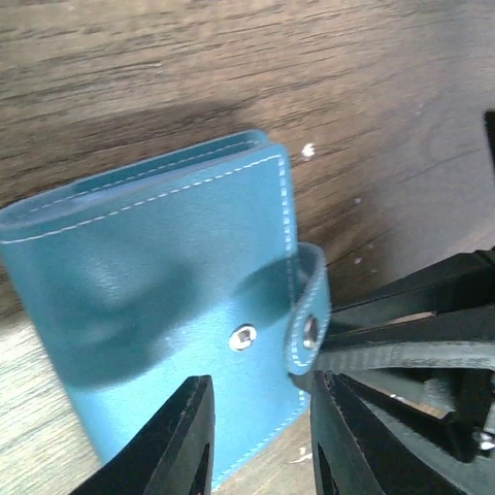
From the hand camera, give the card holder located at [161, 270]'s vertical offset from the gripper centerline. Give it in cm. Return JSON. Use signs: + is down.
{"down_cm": -2.7}
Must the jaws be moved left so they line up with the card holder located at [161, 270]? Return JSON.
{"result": true}
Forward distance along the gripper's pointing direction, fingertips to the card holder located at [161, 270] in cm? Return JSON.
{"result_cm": 1.3}
